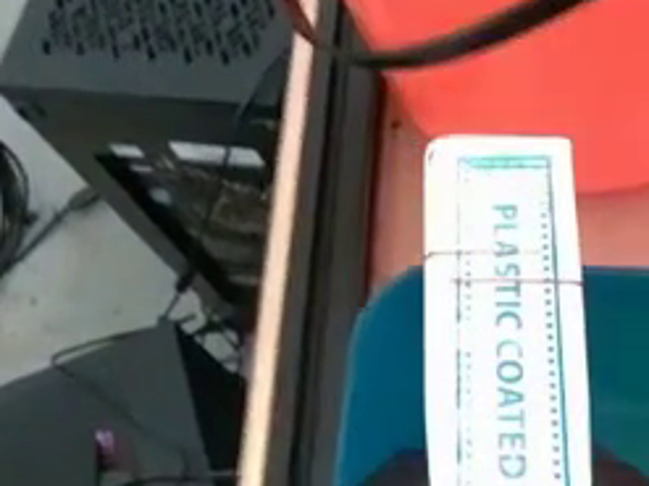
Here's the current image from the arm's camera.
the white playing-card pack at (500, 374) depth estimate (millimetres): 95
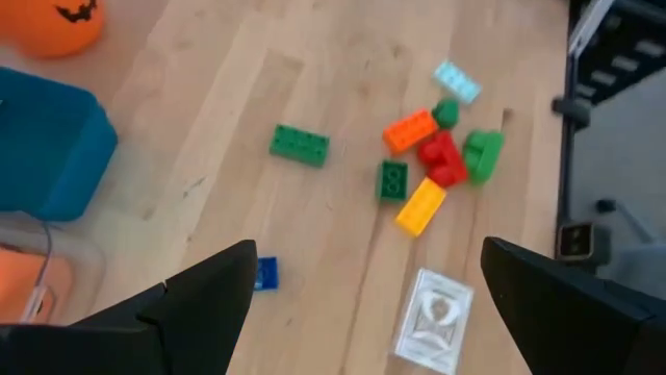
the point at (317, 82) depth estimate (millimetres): 430
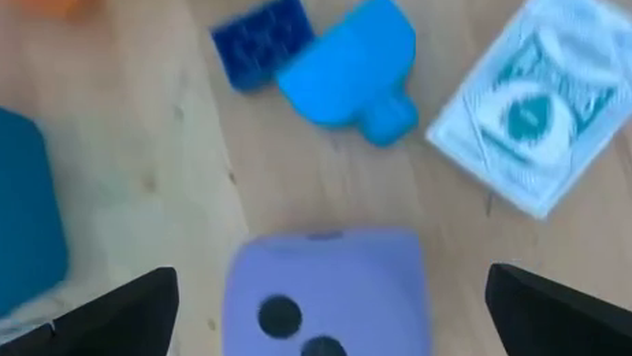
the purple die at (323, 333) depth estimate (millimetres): 157
